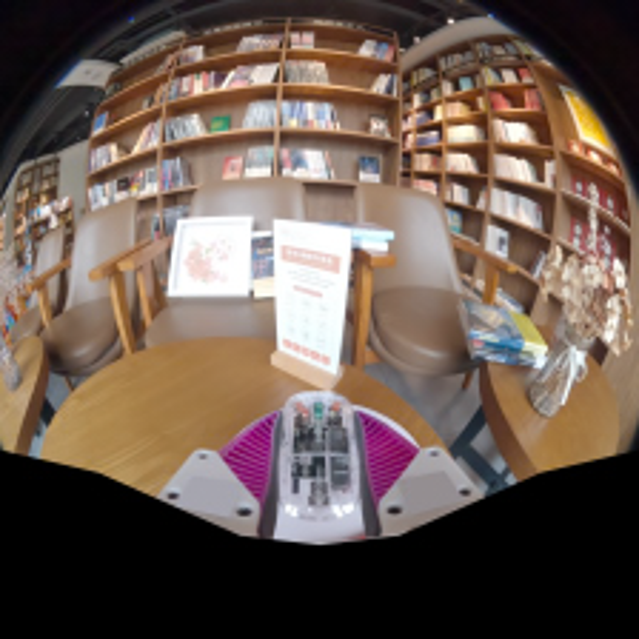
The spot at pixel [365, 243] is 12.3 centimetres above the table.
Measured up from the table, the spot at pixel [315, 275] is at 15.8 centimetres.
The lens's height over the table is 26.3 centimetres.
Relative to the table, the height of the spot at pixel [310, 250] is 18.8 centimetres.
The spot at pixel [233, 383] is 0.0 centimetres above the table.
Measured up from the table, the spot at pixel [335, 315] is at 11.2 centimetres.
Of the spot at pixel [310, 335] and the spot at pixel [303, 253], the spot at pixel [303, 253] is higher.
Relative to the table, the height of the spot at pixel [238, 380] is 0.0 centimetres.
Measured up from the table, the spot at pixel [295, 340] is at 5.2 centimetres.
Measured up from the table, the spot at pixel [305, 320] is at 9.0 centimetres.
